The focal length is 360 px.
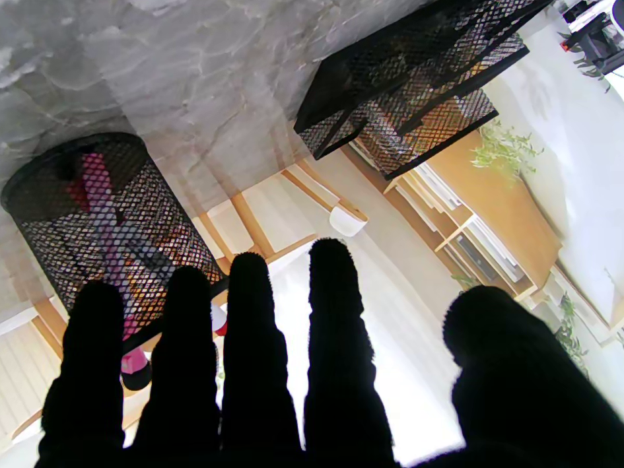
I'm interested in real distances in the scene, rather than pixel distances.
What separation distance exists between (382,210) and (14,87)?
1.591 feet

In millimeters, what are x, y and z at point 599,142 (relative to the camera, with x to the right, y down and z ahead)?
(565, -182, 792)

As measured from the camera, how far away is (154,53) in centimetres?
13.9

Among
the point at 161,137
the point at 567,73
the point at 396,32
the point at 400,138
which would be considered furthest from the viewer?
the point at 567,73

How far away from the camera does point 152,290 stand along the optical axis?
166mm

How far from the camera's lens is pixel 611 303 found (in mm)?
678

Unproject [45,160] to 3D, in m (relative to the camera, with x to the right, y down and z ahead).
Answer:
(-0.121, -0.034, 0.149)

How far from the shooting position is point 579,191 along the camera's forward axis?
0.73 meters

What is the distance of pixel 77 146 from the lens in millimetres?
155

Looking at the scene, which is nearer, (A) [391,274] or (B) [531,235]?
(A) [391,274]

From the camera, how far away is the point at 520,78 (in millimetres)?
761

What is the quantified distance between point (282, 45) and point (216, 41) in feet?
0.17

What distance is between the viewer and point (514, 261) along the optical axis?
580mm

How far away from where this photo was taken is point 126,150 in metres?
0.18

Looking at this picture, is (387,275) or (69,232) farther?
(387,275)

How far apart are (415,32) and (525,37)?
69.0 cm

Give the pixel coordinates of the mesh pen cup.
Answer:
(107, 222)

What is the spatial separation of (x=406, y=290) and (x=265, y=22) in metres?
0.41
